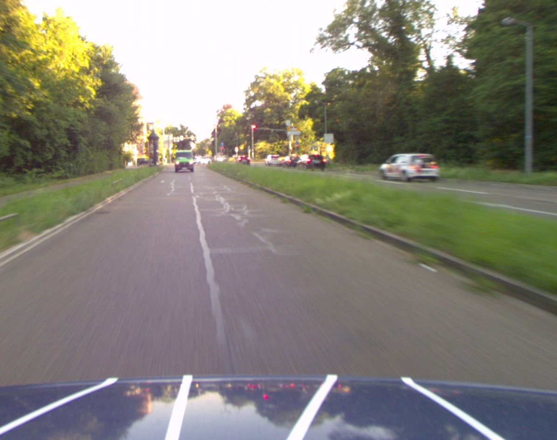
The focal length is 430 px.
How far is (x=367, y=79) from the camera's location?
149ft

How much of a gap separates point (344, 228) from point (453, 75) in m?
30.2

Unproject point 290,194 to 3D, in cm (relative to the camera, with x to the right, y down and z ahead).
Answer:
(29, -88, 1500)

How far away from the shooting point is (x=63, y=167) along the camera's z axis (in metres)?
26.8

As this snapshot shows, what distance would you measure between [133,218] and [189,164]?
3193 cm

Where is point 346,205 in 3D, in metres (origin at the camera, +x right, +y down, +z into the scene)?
(1.49, -0.38, 10.66)

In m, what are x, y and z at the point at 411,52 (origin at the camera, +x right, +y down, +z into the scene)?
(10.98, -14.45, 38.26)

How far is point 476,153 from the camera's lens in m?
32.2

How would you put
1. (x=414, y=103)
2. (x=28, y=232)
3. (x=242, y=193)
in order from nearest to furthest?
1. (x=28, y=232)
2. (x=242, y=193)
3. (x=414, y=103)

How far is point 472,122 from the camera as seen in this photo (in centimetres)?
3213

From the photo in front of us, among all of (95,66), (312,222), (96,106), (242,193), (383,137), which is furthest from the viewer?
(383,137)

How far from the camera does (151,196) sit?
688 inches

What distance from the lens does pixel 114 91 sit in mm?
34846

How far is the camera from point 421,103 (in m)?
34.8

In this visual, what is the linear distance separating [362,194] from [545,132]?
18801mm

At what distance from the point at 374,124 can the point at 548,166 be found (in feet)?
57.1

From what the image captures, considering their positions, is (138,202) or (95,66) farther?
(95,66)

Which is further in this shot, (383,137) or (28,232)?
(383,137)

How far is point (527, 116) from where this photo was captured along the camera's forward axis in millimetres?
25526

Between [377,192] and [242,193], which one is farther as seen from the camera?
[242,193]

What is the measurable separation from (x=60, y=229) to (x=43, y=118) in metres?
15.7

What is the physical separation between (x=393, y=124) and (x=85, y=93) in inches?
1074

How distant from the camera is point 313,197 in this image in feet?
44.3
